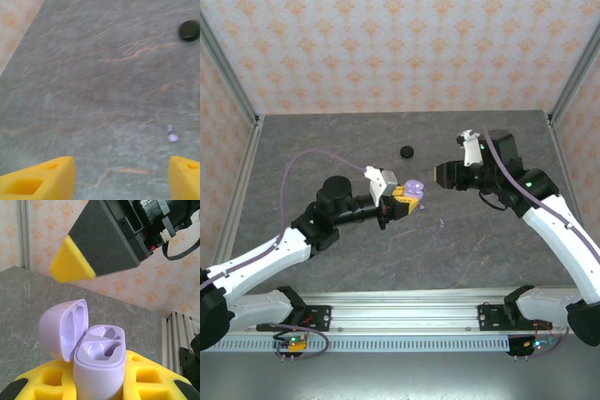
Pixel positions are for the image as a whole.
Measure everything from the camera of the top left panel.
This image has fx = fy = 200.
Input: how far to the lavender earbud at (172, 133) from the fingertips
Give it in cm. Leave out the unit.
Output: 27.9
